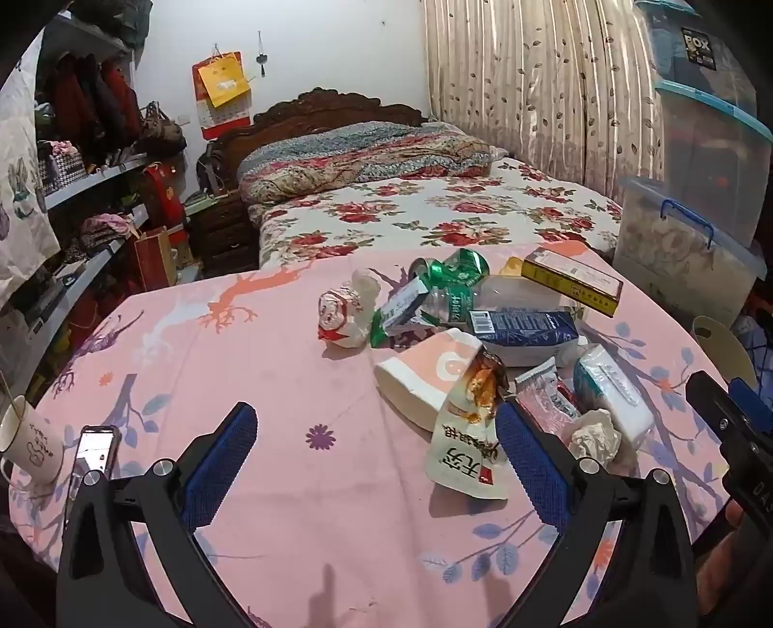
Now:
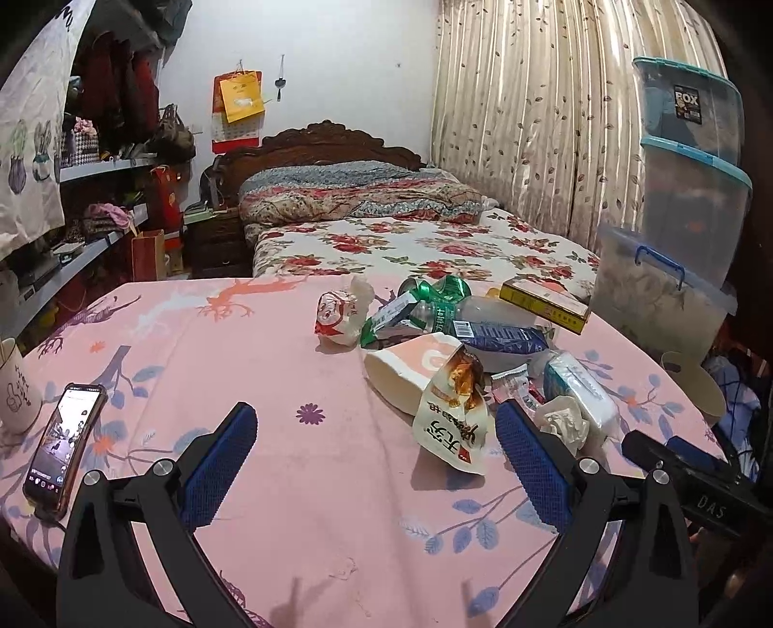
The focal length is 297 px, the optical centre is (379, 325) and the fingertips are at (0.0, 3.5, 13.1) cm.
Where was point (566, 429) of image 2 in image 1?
[597, 451]
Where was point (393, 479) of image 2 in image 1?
[411, 508]
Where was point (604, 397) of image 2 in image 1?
[638, 402]
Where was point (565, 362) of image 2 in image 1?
[597, 360]
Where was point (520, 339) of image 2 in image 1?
[546, 329]
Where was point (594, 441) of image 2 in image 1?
[626, 452]
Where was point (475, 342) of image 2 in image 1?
[496, 338]
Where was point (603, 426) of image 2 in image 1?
[635, 438]
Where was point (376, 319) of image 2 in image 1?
[385, 312]
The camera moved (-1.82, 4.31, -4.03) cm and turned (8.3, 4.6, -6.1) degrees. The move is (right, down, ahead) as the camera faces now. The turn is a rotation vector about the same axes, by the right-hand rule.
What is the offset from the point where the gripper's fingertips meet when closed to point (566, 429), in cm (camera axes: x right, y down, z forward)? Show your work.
Match in image 1: (597, 451)
Lens distortion: too large to triangulate
Depth by eye: about 18.9 cm
Right of the camera: about 14.7 cm
Down from the camera: about 8.2 cm
From the fingertips = (right, down, depth) - fingertips = (14.7, 8.2, 18.9) - (0.0, 3.5, 13.1) = (14.7, 4.7, 5.8) cm
Between the fingers? no
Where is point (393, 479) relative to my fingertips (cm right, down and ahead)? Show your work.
Match in image 1: (411, 508)
Lens distortion: too large to triangulate
Depth by eye: about 21.3 cm
Right of the camera: about 1.1 cm
Down from the camera: about 12.2 cm
From the fingertips = (right, down, depth) - fingertips = (1.1, 12.2, 21.3) - (0.0, 3.5, 13.1) = (1.1, 8.7, 8.2) cm
Between the fingers? no
